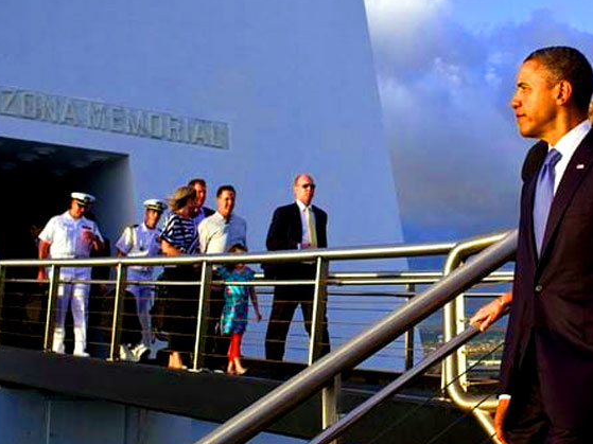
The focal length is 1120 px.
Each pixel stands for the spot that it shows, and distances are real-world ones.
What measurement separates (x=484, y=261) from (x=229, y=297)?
5116mm

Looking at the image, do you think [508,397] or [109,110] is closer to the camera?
[508,397]

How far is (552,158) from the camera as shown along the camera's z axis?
2762 mm

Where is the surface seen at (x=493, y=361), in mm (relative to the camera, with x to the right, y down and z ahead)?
(835, 593, 4752)

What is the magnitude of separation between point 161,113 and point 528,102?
36.1 feet

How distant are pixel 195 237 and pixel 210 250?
64 centimetres

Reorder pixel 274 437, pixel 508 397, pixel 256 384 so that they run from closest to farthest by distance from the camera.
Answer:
pixel 508 397
pixel 256 384
pixel 274 437

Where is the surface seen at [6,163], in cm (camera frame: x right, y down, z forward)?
(-362, -73, 1414)

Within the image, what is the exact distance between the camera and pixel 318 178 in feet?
47.0

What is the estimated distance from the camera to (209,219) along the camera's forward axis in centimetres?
856

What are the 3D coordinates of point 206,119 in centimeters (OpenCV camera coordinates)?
(-111, -126, 1381)

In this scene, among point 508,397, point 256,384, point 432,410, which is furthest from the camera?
point 256,384

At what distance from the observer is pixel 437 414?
538 cm

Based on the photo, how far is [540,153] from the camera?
390 cm

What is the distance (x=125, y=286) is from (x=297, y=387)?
6.60m

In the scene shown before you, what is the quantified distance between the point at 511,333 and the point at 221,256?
16.3 ft

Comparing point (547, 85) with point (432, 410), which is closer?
point (547, 85)

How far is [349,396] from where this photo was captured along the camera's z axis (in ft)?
20.4

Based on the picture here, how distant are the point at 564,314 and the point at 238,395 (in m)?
4.93

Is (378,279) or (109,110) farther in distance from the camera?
(109,110)

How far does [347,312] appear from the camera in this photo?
1396cm

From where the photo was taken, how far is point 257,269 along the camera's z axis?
37.6 feet

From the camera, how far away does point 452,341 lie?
3.44 m
